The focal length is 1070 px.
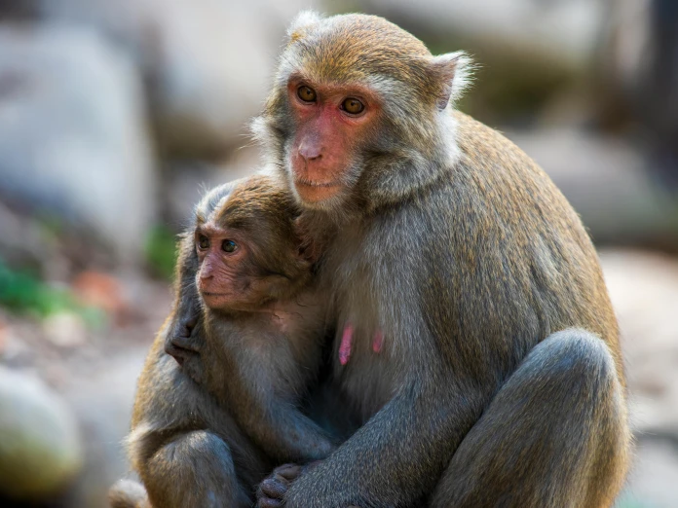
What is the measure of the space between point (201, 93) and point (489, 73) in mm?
7944

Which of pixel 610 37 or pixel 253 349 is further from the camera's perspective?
pixel 610 37

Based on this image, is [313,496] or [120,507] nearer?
[313,496]

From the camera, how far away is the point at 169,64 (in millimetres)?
15831

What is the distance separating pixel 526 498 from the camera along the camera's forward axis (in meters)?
4.94

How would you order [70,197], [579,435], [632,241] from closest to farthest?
[579,435] < [70,197] < [632,241]

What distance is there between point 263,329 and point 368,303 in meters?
0.66

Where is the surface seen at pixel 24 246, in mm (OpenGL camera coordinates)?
(-3368, 78, -11449)

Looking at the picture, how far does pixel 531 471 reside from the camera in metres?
4.94

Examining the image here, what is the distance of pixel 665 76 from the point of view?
19424mm

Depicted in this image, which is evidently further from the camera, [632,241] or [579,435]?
[632,241]

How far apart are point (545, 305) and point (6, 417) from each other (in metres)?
4.40

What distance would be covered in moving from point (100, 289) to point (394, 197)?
7.86 m

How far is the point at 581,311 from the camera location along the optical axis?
541cm

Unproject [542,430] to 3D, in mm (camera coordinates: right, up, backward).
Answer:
(933, -812, -4926)

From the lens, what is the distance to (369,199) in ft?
16.9

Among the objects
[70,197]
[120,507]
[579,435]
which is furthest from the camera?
[70,197]

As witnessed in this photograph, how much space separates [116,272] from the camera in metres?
13.0

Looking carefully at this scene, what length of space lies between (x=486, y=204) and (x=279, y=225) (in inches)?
42.8

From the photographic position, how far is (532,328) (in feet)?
17.0

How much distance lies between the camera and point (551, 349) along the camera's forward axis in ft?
16.4

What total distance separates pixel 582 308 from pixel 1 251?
7.57 metres

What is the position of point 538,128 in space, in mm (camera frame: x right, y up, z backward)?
(4056, 2549, -21831)
